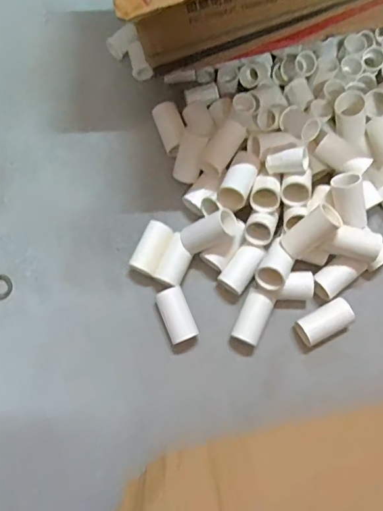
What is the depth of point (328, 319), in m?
0.433
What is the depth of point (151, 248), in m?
0.450
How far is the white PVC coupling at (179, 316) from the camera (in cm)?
45.3
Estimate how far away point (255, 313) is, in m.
0.431
